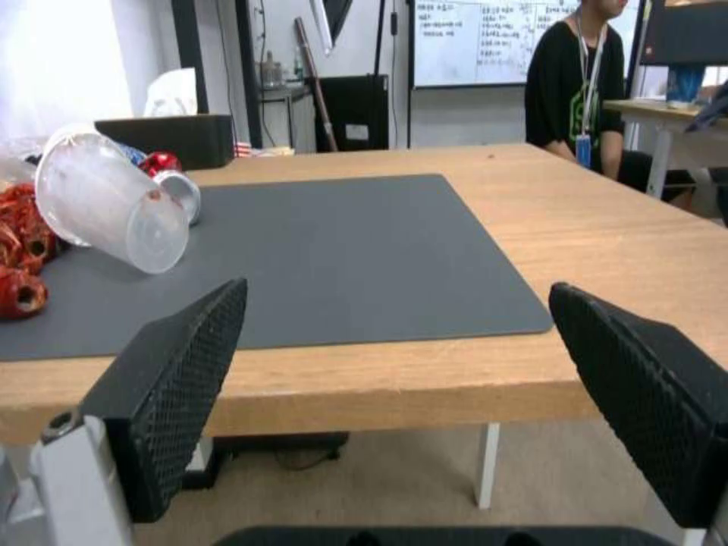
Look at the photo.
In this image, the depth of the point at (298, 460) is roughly 117 centimetres.
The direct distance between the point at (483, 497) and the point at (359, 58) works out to 235 centimetres.
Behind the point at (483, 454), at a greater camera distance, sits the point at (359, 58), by 170 centimetres.
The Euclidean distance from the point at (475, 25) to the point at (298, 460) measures 225 centimetres.
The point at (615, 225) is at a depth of 38 centimetres.
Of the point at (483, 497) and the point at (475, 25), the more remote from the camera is the point at (475, 25).
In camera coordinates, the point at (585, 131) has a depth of 171 centimetres.
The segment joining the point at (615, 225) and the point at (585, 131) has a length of 160 centimetres.
